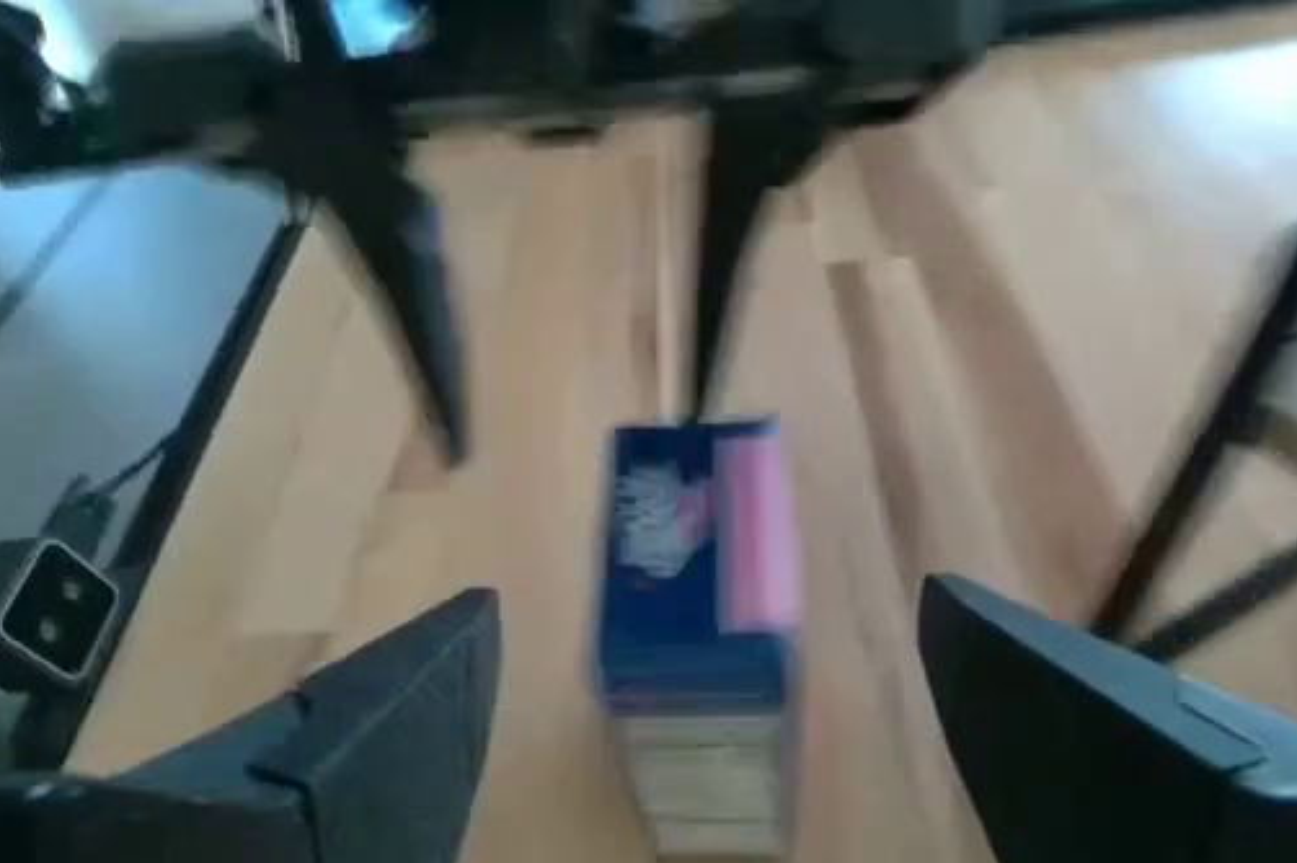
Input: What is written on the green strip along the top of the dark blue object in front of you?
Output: The strip is pink, not green.
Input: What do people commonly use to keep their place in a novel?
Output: A bookmark
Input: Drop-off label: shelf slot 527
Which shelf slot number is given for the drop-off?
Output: The drop-off is shelf slot 527.
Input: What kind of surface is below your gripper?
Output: A light wooden surface
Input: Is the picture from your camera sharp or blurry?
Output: The picture is blurry overall.
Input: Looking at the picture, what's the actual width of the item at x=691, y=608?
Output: About 1.6 inches.
